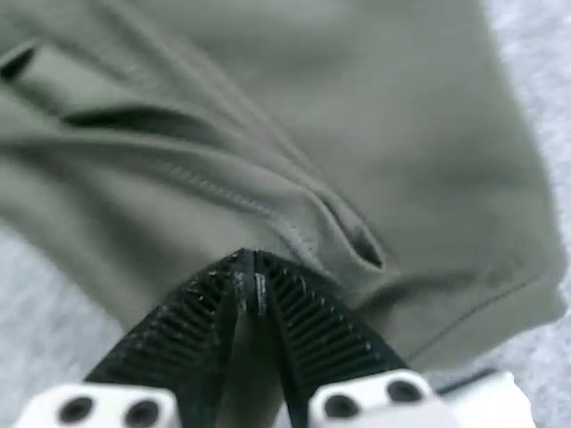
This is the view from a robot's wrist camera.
From where the picture was taken, the point at x=318, y=257 is about 12.5 centimetres away.
The point at x=88, y=332 appears at a camera distance of 13.3 centimetres.
The distance between the camera and the point at x=227, y=263 comes out to 12.3 centimetres.
Of the point at x=567, y=314 and the point at x=231, y=268, the shallower in depth is the point at x=231, y=268.
The range from the camera to the point at x=72, y=307 is 12.9 centimetres.
The segment joining the point at x=227, y=263 and the point at x=72, y=307 has a length of 5.2 centimetres.
The range from the camera to the point at x=99, y=346 is 13.6 centimetres.
